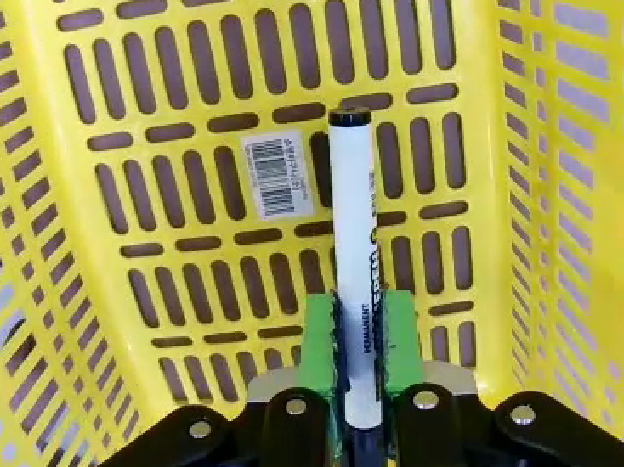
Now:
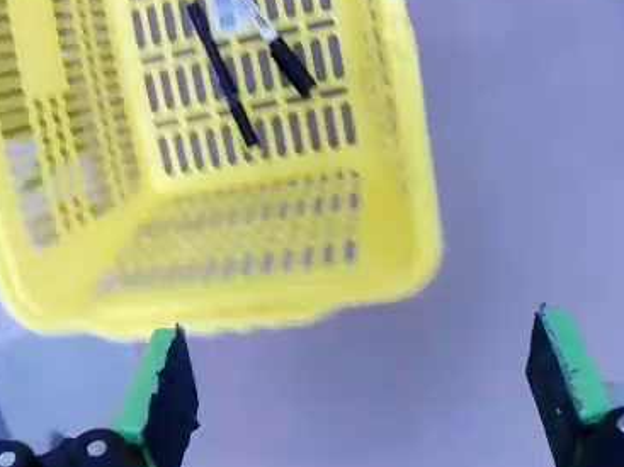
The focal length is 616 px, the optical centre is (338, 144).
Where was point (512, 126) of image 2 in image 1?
out of view
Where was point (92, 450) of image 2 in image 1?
on the gripper
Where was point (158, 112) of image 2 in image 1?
[157, 328]
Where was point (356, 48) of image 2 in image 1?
[500, 250]
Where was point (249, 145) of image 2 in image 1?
hidden
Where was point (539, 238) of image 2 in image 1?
out of view
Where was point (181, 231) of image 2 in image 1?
out of view
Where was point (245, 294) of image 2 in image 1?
out of view
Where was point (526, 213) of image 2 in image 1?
out of view
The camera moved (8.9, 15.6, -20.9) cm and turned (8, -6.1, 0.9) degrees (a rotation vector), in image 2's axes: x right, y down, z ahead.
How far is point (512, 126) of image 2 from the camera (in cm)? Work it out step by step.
Match in image 1: out of view, so can't triangulate
Depth by eye: about 47.3 cm
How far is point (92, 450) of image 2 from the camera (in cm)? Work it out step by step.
Match in image 1: it moves with the camera, so can't triangulate
Depth by eye: about 10.0 cm
